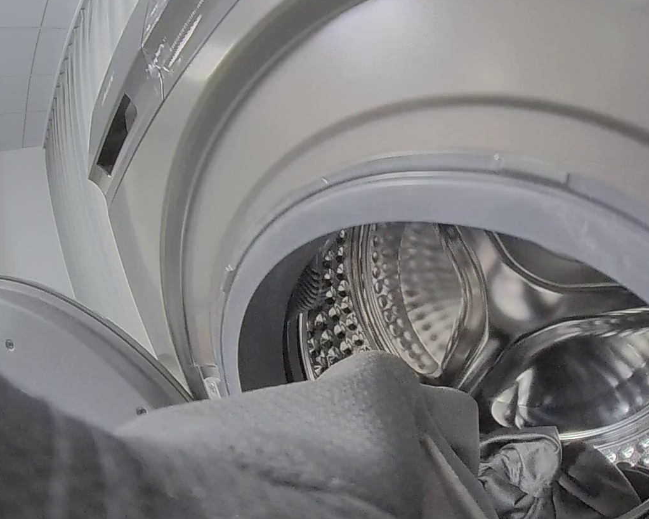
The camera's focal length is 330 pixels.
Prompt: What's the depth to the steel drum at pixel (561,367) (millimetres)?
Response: ~354 mm

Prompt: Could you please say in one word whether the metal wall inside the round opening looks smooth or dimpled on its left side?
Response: Dimpled

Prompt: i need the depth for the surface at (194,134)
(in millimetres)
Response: ~176 mm

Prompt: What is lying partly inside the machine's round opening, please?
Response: Grey cloth items

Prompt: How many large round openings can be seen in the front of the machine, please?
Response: One

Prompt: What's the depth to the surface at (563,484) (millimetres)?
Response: ~231 mm

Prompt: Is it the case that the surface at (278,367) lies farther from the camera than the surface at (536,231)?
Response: yes

